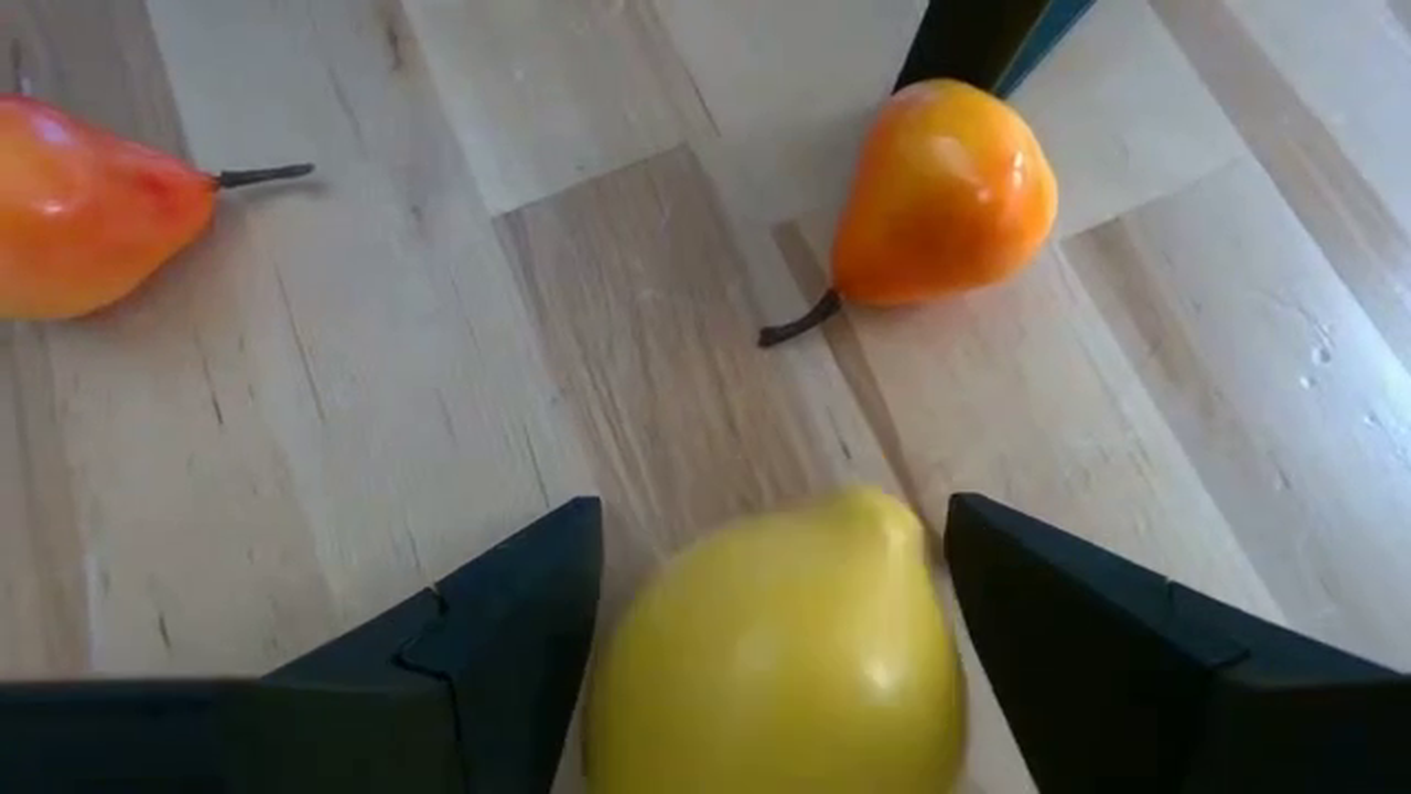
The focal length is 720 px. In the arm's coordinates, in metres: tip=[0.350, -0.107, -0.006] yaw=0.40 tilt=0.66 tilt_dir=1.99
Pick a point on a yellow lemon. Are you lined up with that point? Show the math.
Yellow lemon: at (777, 658)
Spot straight below the gripper: (790, 520)
Gap right in the image ~ -0.004 m
Gap up in the image ~ -0.019 m
Image right, in the arm's axes = (cos(yaw), sin(yaw)) = (cos(0.40), sin(0.40)) = (0.921, 0.389)
Image up, in the arm's axes = (-sin(yaw), cos(yaw)) = (-0.389, 0.921)
Move = gap right * image right + gap up * image up = -0.004 * (0.921, 0.389) + (-0.019) * (-0.389, 0.921) = (0.004, -0.019) m
Goal = tip + move = (0.350, -0.107) + (0.004, -0.019) = (0.354, -0.126) m
Length of the move = sqrt(0.004**2 + (-0.019)**2) = 0.019 m
Lined up (within 0.02 m)? 0.019 < 0.02, so yes
